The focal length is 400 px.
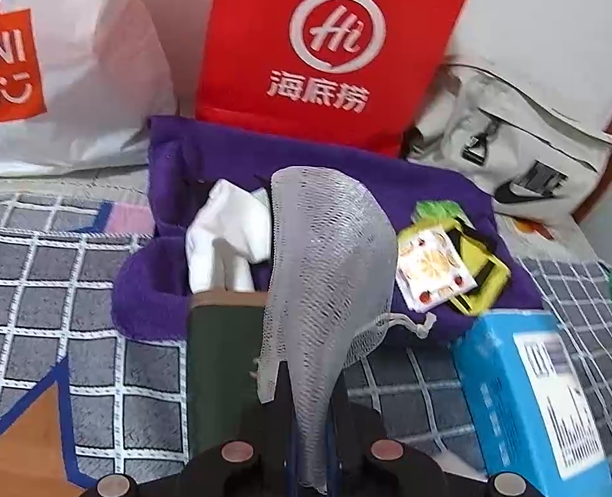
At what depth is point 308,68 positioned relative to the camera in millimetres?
347

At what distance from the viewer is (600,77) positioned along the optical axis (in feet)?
1.671

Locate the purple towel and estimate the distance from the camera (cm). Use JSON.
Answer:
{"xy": [184, 173], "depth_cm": 33.5}

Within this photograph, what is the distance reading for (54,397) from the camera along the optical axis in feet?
0.639

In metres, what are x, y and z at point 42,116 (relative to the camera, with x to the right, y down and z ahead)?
(-0.201, -0.105, 0.244)

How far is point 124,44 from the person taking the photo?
9.93 inches

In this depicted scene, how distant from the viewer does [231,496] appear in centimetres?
6.2

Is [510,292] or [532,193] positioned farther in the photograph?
[532,193]

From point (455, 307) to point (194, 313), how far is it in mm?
227

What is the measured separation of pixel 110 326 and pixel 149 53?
224mm

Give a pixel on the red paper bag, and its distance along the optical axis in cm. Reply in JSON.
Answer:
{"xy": [334, 37], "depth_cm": 32.5}

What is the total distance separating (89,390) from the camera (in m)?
0.207

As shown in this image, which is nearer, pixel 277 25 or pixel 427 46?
pixel 277 25

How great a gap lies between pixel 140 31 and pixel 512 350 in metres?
0.377

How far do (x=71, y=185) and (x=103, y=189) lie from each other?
0.107 ft

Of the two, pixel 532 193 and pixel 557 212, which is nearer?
pixel 532 193

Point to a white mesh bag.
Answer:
(327, 270)

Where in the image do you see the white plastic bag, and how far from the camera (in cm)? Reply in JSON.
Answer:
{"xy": [48, 18], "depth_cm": 18.9}

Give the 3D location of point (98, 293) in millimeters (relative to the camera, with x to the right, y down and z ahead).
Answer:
(-146, 30, 252)

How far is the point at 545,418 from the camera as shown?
0.216 meters

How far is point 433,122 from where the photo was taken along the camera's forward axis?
0.436 meters
